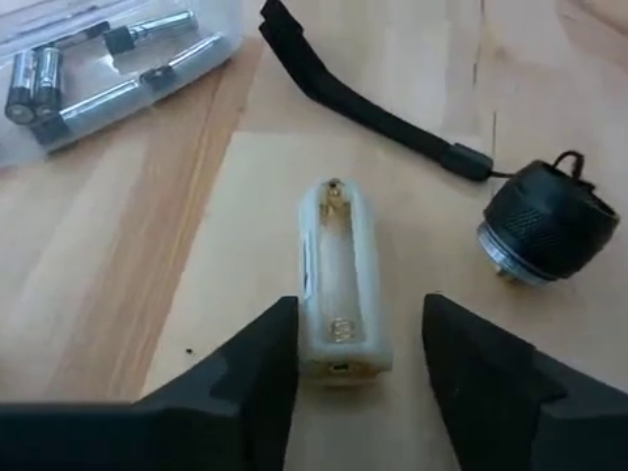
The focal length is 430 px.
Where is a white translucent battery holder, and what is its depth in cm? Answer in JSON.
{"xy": [343, 339], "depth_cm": 9.5}
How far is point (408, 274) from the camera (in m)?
0.120
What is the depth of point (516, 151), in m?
0.149
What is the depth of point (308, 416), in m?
0.099
